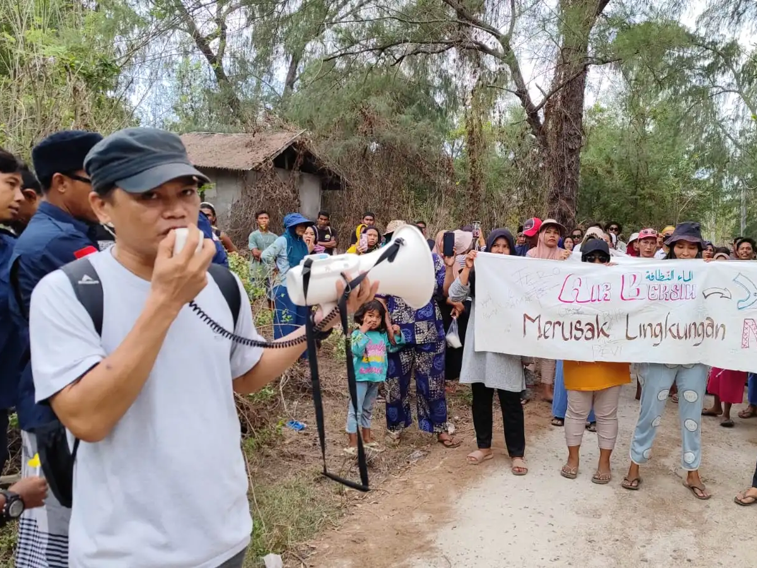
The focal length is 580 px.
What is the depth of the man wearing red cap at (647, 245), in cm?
660.9
